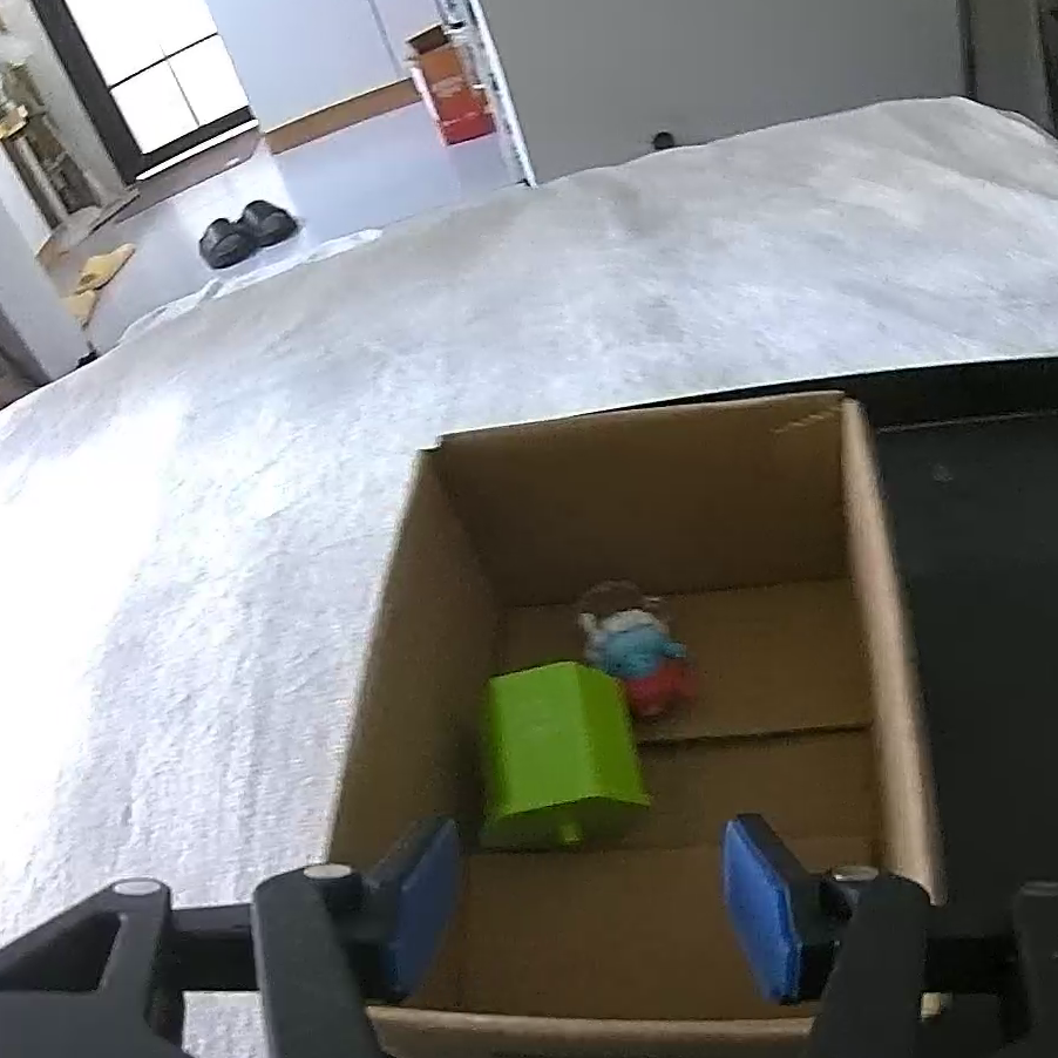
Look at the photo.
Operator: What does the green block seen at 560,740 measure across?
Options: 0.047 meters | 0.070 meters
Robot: 0.047 meters
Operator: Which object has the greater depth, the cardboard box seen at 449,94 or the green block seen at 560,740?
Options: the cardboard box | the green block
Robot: the cardboard box
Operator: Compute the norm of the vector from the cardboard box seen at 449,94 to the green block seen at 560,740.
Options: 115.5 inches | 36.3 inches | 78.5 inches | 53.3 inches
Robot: 78.5 inches
